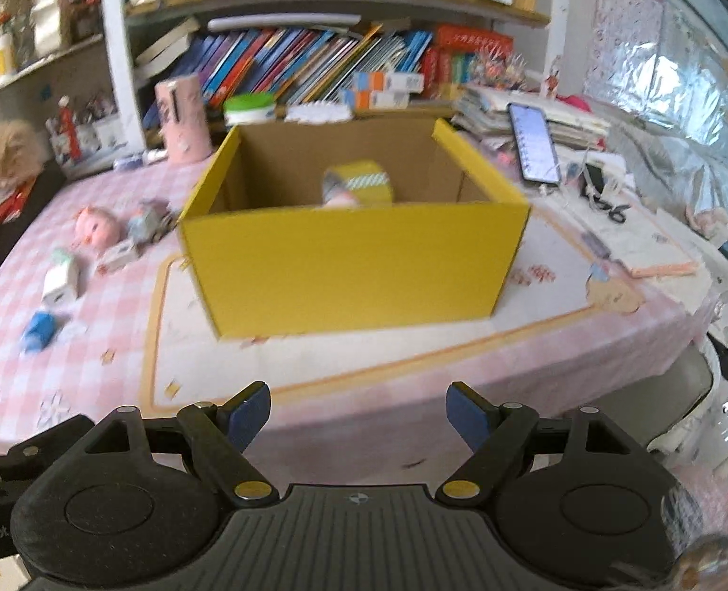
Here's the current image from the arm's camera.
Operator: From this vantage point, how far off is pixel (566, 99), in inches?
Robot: 29 inches.
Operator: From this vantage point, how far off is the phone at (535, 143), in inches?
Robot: 21 inches.
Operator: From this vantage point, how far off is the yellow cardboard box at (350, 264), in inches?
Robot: 10 inches.
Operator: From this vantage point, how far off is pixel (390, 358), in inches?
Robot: 11 inches.
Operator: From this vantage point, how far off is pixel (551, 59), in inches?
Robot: 26 inches.
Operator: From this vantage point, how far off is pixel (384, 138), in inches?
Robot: 16 inches.
